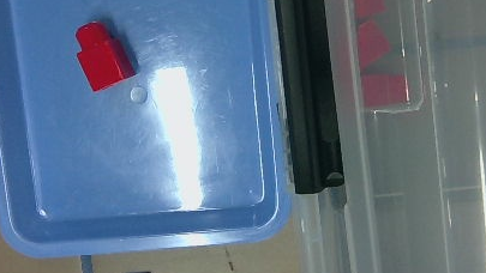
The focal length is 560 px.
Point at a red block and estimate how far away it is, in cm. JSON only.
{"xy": [103, 61], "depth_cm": 48.1}
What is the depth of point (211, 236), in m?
0.502
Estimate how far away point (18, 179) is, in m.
0.511
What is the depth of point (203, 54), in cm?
50.8
